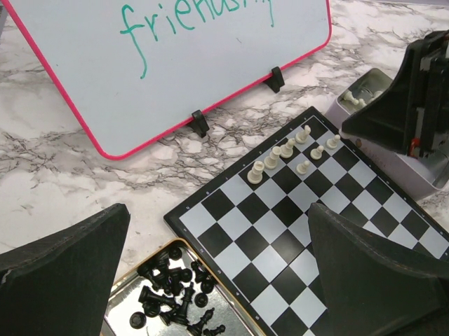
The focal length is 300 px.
### Compute the distance along the gripper's forward axis from the finger tips to the metal tray @ [230, 315].
I'd say 0.015 m.

### How far forward of the tool tip is the board @ [240, 220], along the tool axis?
About 0.116 m.

### Side of the board @ [240, 220] with respect to the end effector: left or right?
Right.

### What lateral offset separates the metal tray @ [230, 315] from the gripper's fingertips?
From here, 0.006 m to the right.

